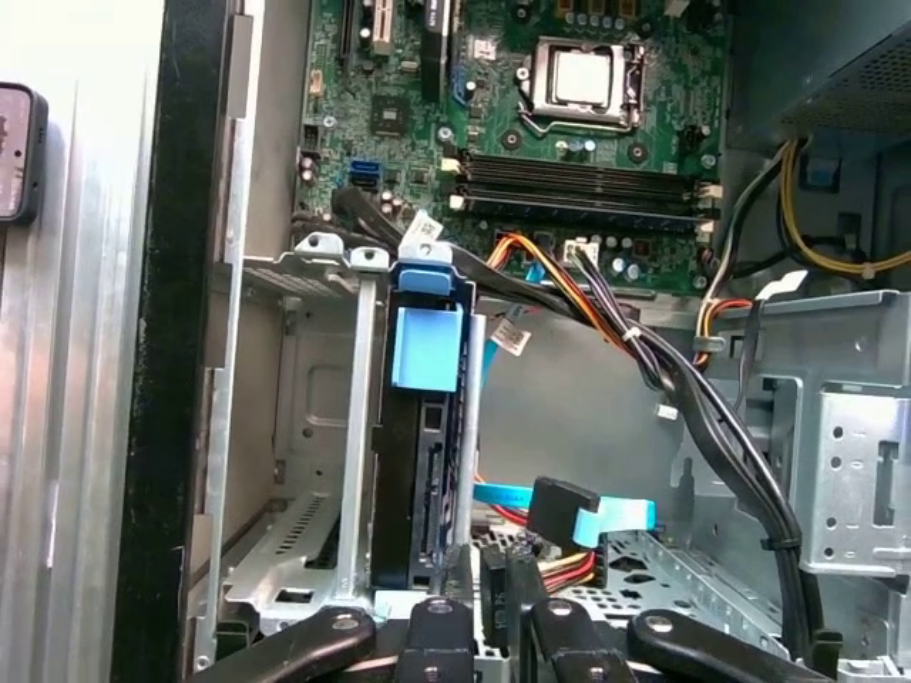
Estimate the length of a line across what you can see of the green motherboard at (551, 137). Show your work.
Actual span ≈ 24.5 cm
Edges: (303, 121), (720, 149)
Span in the image = √((720 − 303)² + (149 − 121)²) = 418 px
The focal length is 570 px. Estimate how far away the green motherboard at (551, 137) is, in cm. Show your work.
Depth = focal length × actual span / span in the image = 570 × 24.5 / 418 = 33.4 cm
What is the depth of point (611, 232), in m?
0.325
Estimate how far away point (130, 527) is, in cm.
16.1
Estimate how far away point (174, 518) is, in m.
0.162
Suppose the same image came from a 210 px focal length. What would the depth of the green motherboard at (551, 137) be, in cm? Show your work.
Depth = focal length × actual span / span in the image = 210 × 24.5 / 418 = 12.3 cm
